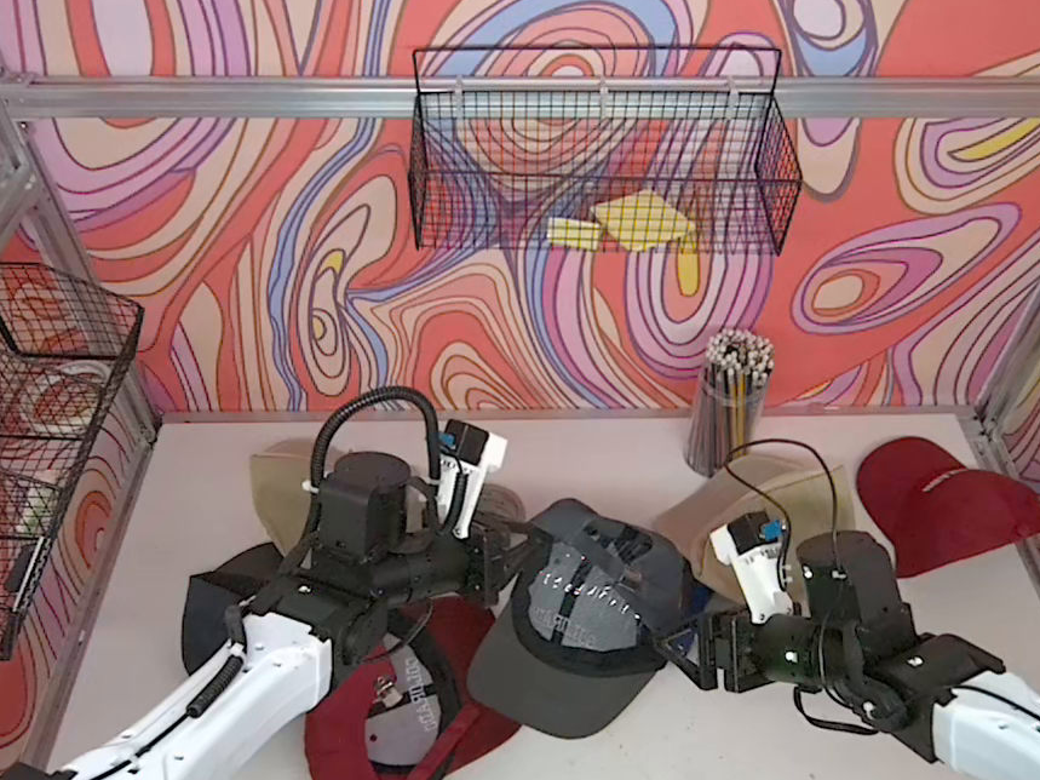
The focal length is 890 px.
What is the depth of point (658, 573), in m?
0.827
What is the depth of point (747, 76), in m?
0.917
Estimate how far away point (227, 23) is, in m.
0.877
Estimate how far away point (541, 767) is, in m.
0.914
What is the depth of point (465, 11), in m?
0.877
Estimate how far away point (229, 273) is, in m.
1.095
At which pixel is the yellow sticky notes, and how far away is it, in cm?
(637, 218), 92.3 cm
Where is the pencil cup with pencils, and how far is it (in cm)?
(731, 389), 104.6 cm
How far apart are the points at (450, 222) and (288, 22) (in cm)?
26.7
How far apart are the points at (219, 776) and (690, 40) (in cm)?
81.7
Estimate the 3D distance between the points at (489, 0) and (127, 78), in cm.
37.9
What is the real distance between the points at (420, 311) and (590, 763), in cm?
60.1
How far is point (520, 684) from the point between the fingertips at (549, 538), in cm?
17.7
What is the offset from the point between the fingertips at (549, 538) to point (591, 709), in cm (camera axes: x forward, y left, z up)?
11.3, -4.6, -18.1
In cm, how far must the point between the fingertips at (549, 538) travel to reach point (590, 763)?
26.4
